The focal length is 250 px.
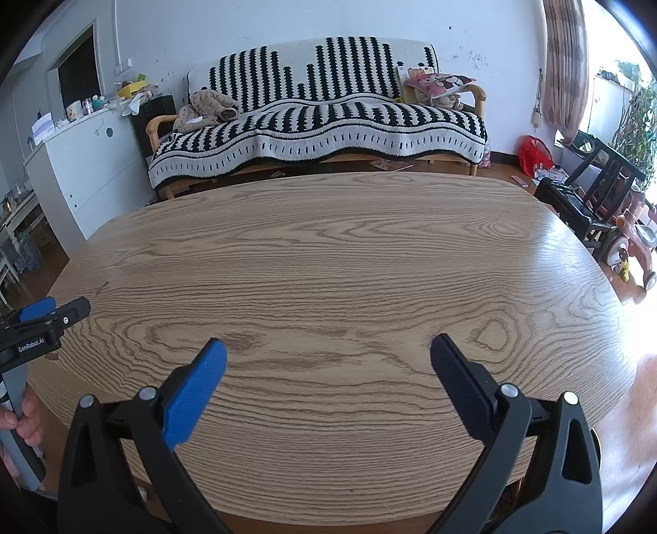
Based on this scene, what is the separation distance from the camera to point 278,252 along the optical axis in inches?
13.03

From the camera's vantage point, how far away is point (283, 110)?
1.018m

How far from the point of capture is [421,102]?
109.2 centimetres

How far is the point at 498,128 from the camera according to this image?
151.3 cm

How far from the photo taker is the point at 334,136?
0.943 m

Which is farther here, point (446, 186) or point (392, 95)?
point (392, 95)

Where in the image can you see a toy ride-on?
[634,242]

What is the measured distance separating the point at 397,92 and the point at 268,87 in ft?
2.549

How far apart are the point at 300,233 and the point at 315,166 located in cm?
80.4

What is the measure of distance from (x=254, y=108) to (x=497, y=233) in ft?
4.855

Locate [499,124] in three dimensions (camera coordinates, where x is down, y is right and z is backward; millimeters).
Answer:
(-1228, 1439, -1490)

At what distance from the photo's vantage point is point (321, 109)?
965 mm

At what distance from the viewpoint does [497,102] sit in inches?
53.54

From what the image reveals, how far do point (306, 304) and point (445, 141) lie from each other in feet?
3.485

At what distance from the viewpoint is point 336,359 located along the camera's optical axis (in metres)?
0.218

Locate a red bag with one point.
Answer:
(534, 154)

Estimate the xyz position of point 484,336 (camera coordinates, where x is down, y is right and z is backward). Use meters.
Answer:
(0.067, 0.157, -0.215)

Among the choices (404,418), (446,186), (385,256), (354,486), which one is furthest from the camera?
(446,186)
